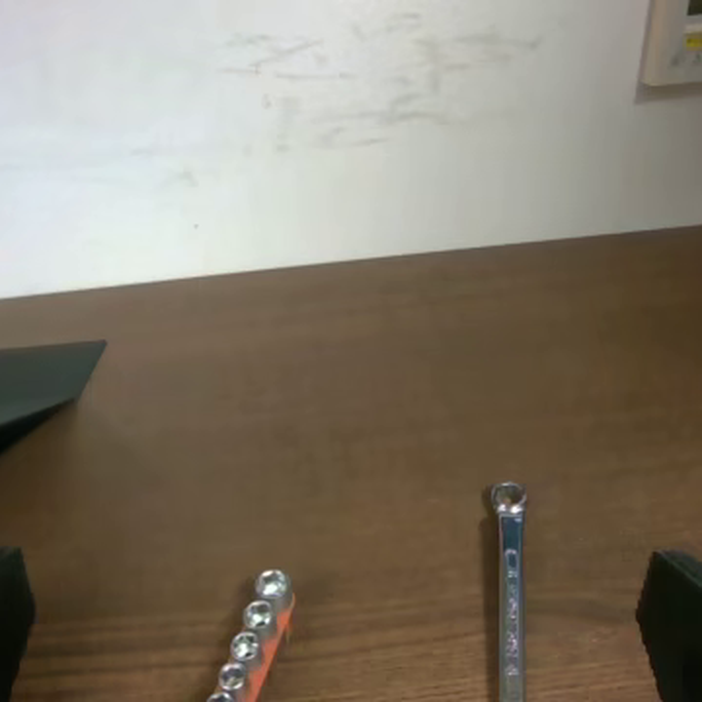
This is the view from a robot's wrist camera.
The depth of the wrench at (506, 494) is 34 cm.
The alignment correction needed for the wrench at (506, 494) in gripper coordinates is 9 cm to the right and 14 cm down.
